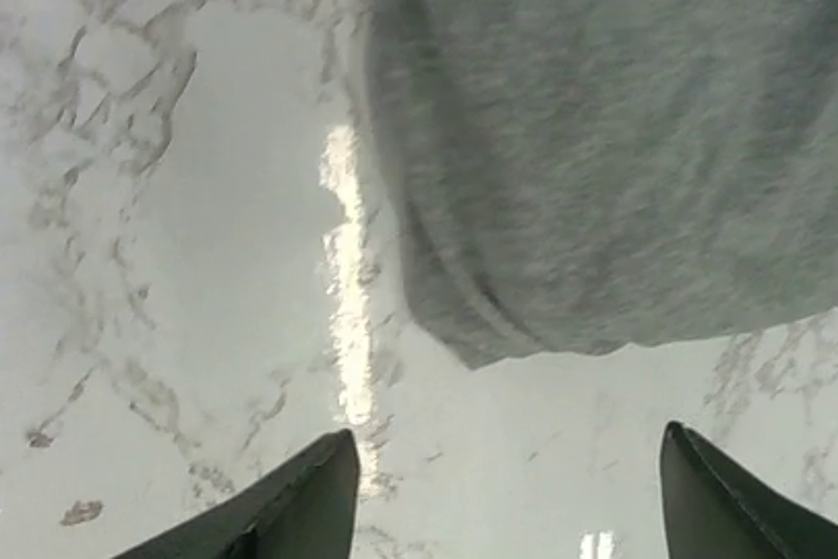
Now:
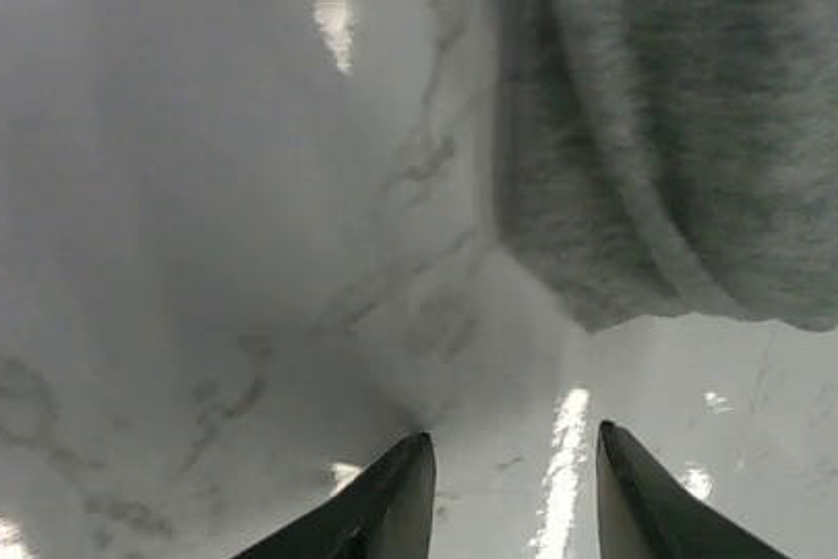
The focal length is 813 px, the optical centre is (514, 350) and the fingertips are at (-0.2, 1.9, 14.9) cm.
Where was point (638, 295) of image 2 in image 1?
[490, 341]
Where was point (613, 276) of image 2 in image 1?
[472, 330]
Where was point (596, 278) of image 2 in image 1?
[463, 332]
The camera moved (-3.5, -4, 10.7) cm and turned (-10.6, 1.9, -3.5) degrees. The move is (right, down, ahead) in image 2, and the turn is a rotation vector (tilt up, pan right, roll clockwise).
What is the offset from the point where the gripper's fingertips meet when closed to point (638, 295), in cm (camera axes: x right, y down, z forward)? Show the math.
Match in image 1: (490, 341)
Lens distortion: small
With the camera's turn undone = (490, 341) rotated by (10.6, -1.9, 3.5) degrees = (467, 186)
Parallax in x = 467 - 638 = -171 px
Pixels from centre = 467 - 514 = -47 px
Depth = (focal length * move right - pixels from centre * move ahead) / parallax = (813 * (-3.5) - (-47) * 10.7) / (-171) = (-2845.5 - (-502.9)) / (-171) = -2342.6 / (-171) = 13.7 cm
Right of the camera = (x - centre x) * depth / focal length = (638 - 514) * 13.7 / 813 = 2.1 cm
Down from the camera = (y - centre y) * depth / focal length = (295 - 350) * 13.7 / 813 = -0.9 cm
Offset = (right, down, depth) - fingertips = (2.1, -0.9, 13.7) - (-0.2, 1.9, 14.9) = (2.3, -2.8, -1.2) cm
Would the fingertips close on that exact spot? no
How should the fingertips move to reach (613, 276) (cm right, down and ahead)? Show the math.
Match in image 1: (472, 330)
Lens distortion: small
With the camera's turn undone = (472, 330) rotated by (10.6, -1.9, 3.5) degrees = (450, 173)
Parallax in x = 450 - 613 = -163 px
Pixels from centre = 450 - 514 = -64 px
Depth = (focal length * move right - pixels from centre * move ahead) / parallax = (813 * (-3.5) - (-64) * 10.7) / (-163) = (-2845.5 - (-684.8)) / (-163) = -2160.7 / (-163) = 13.3 cm
Right of the camera = (x - centre x) * depth / focal length = (613 - 514) * 13.3 / 813 = 1.6 cm
Down from the camera = (y - centre y) * depth / focal length = (276 - 350) * 13.3 / 813 = -1.2 cm
Offset = (right, down, depth) - fingertips = (1.6, -1.2, 13.3) - (-0.2, 1.9, 14.9) = (1.8, -3.1, -1.6) cm
Would the fingertips close on that exact spot? no
